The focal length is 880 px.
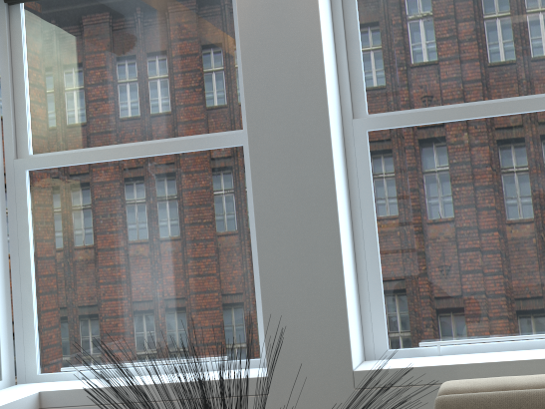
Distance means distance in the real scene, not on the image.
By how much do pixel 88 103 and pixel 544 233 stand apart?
2.45 metres

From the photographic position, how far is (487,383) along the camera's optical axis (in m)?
3.21

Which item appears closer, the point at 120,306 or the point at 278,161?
the point at 278,161

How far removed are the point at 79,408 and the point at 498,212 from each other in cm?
219

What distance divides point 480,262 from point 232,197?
1.27 metres

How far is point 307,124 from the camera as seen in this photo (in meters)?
4.07

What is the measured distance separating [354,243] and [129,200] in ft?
3.95

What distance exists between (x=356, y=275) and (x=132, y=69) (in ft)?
5.29

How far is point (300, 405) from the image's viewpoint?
13.3ft

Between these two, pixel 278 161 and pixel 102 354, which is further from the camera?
pixel 102 354

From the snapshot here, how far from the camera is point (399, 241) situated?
428 centimetres

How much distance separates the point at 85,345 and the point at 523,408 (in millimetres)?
2489

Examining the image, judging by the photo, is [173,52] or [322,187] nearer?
[322,187]

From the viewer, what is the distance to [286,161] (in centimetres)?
409

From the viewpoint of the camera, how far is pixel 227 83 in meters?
4.56

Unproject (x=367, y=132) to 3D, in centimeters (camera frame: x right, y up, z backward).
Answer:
(47, 36, -433)

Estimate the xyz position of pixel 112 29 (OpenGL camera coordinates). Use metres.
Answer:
(-0.86, 0.94, -4.74)

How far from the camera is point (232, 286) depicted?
450 cm

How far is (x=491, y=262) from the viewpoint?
164 inches

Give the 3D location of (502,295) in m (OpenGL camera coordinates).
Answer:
(1.09, -0.43, -4.15)

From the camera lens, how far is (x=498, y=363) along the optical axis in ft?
12.5
